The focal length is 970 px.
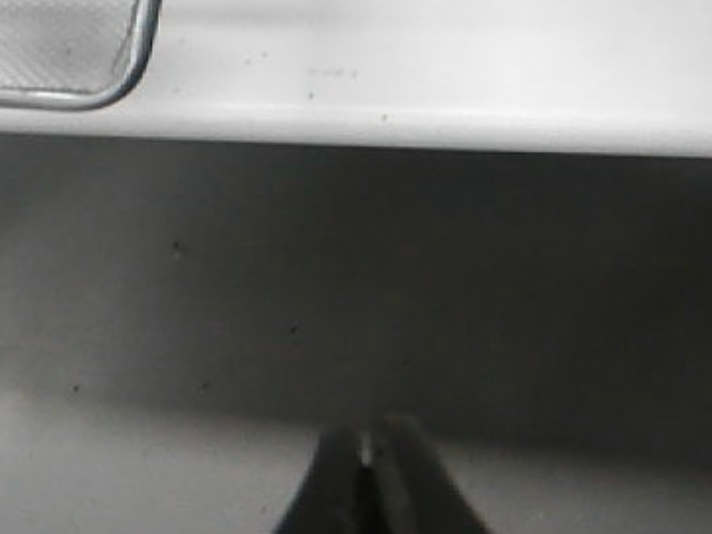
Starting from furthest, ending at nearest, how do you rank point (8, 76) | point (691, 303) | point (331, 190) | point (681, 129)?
point (331, 190)
point (691, 303)
point (8, 76)
point (681, 129)

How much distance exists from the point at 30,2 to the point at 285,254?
0.80 metres

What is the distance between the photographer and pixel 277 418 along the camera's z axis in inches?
46.01

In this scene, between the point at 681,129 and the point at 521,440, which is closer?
the point at 681,129

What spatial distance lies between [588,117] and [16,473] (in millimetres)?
1045

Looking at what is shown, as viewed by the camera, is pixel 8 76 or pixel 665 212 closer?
pixel 8 76

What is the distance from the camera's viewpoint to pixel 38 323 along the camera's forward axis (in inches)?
50.12

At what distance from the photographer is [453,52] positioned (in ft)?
1.25

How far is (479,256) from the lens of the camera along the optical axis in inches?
45.60

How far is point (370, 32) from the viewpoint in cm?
39.2

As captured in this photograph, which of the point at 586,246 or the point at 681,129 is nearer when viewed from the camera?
the point at 681,129

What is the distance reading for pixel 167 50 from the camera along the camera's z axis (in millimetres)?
410

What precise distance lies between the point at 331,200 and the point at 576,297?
0.33 m

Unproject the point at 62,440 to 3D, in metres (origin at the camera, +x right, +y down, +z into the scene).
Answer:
(-0.364, 0.214, 1.222)

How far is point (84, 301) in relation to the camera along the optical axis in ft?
4.16

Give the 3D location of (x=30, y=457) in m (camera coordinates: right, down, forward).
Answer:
(-0.403, 0.236, 1.224)

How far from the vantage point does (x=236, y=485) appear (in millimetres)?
1158

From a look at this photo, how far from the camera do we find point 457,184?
1.19m

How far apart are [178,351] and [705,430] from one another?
2.037ft

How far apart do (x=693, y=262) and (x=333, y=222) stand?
0.43 meters

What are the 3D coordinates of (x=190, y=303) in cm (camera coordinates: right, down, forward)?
(-20.8, 4.6, 123.3)

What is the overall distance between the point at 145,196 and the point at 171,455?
340 mm

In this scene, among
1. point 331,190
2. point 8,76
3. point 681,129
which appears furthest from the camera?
point 331,190
